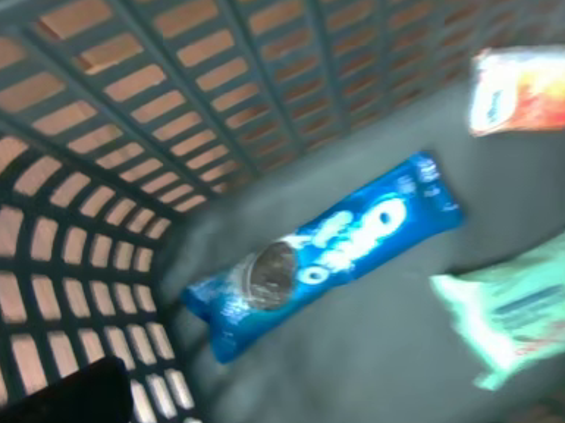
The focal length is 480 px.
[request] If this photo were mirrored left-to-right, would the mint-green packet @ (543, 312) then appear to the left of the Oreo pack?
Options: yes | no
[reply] yes
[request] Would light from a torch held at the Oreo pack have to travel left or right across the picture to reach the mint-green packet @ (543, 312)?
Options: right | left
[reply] right
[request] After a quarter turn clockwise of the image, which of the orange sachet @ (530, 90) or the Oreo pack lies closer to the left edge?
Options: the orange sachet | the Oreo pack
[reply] the Oreo pack
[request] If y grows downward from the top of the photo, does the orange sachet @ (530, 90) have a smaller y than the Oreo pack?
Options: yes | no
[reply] yes
